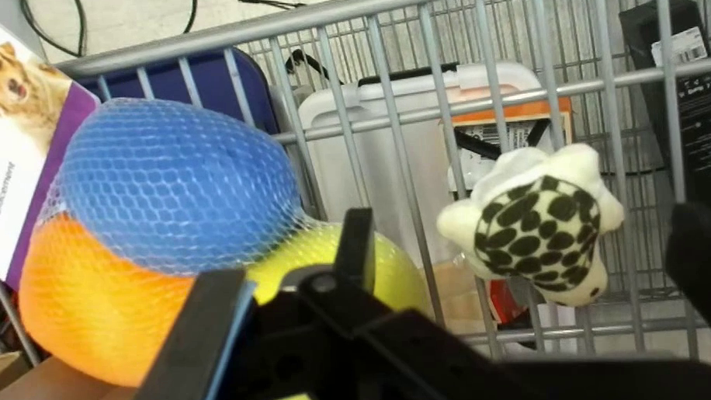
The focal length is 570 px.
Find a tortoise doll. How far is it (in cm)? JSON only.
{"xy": [535, 232], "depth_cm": 19.2}
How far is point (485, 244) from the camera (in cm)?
20.1
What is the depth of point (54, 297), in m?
0.207
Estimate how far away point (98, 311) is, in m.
0.205
